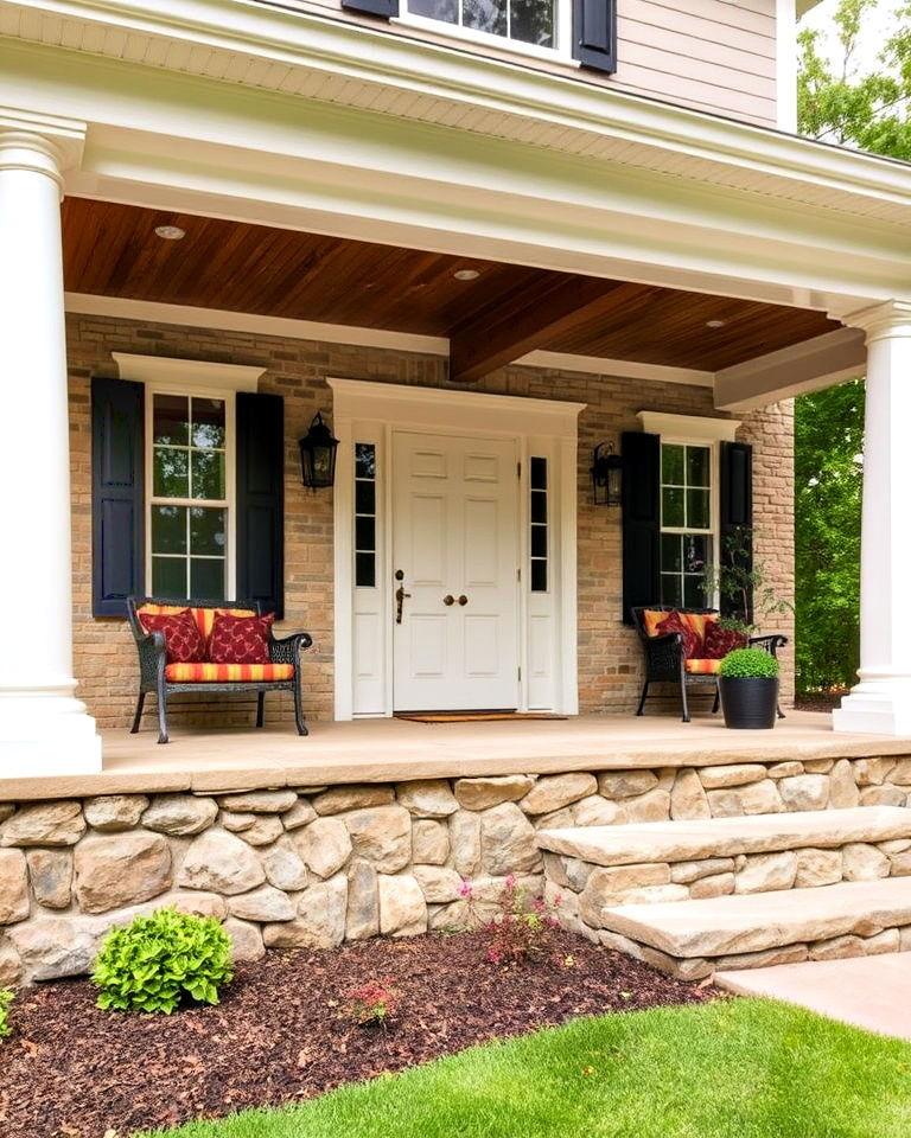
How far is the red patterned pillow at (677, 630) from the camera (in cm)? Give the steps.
Edges: (660, 619), (699, 647)
True size ≈ 33.5 cm
Size in the image = √((699 − 660)² + (647 − 619)²) = 48 px
Focal length ≈ 1110 px
Distance = focal length × true size / size in the image = 1110 × 33.5 / 48 = 774.7 cm
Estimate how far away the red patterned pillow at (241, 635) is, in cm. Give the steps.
Edges: (209, 638), (272, 638)
True size ≈ 35.3 cm
Size in the image = 272 − 209 = 63 px
Distance = focal length × true size / size in the image = 1110 × 35.3 / 63 = 622.0 cm
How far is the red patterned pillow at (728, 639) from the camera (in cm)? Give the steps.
Edges: (704, 639), (748, 639)
True size ≈ 31.2 cm
Size in the image = 748 − 704 = 44 px
Distance = focal length × true size / size in the image = 1110 × 31.2 / 44 = 787.1 cm
